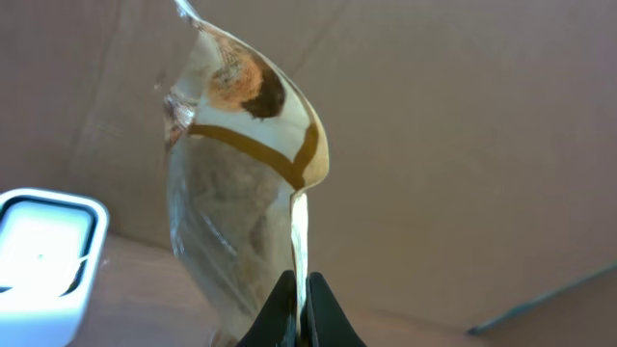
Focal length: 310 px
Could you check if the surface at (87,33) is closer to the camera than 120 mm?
Nope.

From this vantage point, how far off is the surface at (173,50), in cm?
26.4 cm.

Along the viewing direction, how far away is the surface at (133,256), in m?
0.384 m.

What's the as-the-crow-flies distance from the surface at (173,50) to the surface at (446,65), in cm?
24.9 cm.

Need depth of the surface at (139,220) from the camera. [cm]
38.6 cm.

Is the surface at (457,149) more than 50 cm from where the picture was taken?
Nope.

